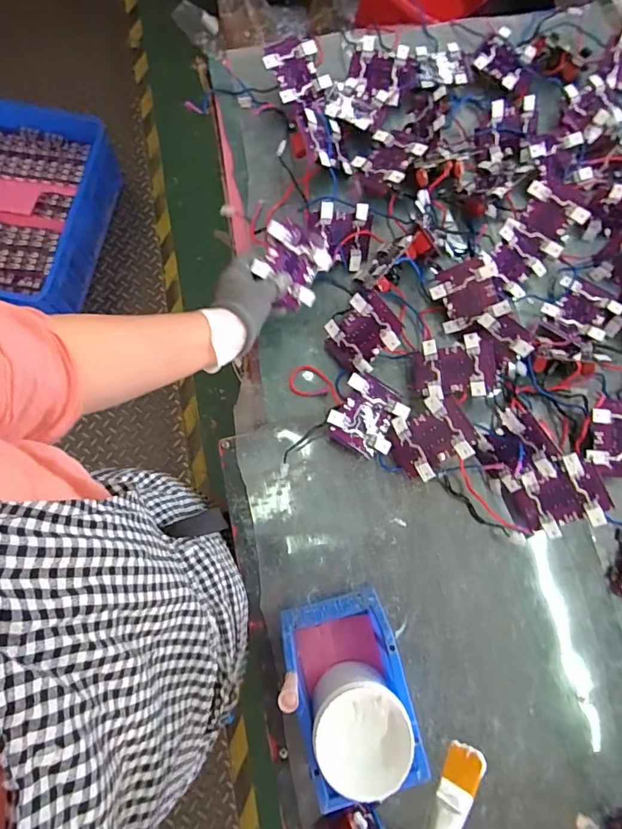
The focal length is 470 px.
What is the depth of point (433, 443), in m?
0.57
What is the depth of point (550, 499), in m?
0.57
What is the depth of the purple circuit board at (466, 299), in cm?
63.0
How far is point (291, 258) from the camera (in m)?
0.59
